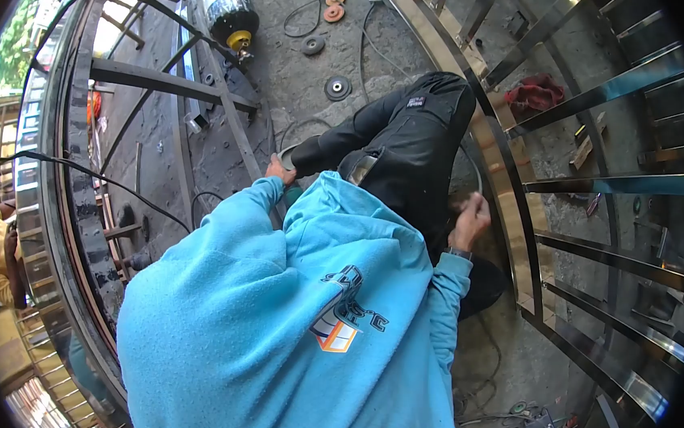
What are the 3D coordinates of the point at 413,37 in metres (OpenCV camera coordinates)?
(0.246, -0.594, 0.658)

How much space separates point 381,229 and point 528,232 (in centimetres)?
41.6

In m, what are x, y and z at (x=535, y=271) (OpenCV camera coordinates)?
(0.490, 0.145, 0.473)

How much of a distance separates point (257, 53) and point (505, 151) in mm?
1005

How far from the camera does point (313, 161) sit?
62.5cm

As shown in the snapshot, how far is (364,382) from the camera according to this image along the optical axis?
5.51 inches

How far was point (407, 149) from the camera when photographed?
424 mm

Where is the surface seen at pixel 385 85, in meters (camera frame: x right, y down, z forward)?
(0.149, -0.431, 0.746)

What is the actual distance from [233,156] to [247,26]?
0.561 meters

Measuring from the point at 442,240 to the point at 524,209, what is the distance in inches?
9.00

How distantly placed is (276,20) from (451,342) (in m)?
1.251

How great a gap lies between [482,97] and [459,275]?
0.406 m

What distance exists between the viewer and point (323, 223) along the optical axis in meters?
0.355

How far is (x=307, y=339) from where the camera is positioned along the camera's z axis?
0.147 metres

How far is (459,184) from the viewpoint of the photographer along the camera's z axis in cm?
72.9

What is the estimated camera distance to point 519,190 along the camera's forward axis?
1.521 ft

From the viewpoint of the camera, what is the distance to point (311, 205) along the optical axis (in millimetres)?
415

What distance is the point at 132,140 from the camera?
1173mm
